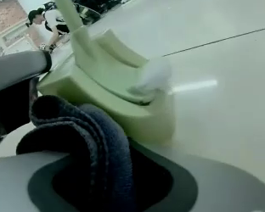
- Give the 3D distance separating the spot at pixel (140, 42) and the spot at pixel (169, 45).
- 4.2 inches.
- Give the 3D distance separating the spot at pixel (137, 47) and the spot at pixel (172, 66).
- 6.2 inches.
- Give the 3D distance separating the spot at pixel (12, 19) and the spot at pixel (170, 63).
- 203.0 inches.
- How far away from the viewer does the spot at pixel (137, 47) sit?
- 12.6 inches.
